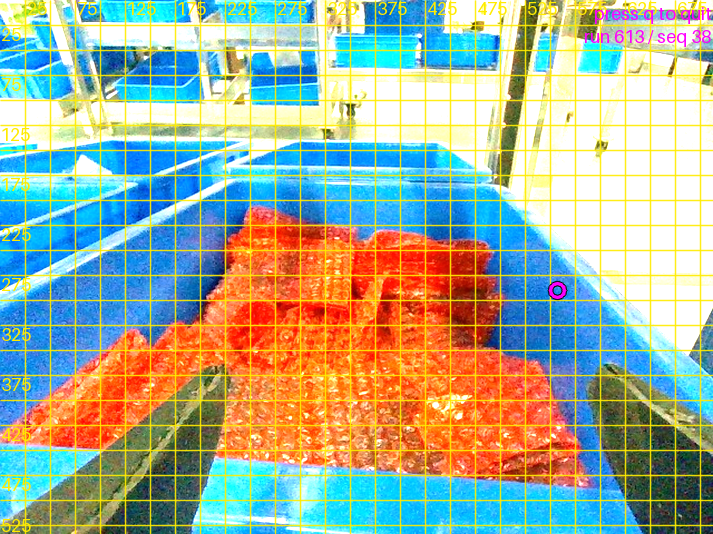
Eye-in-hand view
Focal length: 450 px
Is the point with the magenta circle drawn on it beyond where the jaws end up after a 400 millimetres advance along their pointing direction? No
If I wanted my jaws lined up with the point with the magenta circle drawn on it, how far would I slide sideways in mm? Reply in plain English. 123 millimetres right.
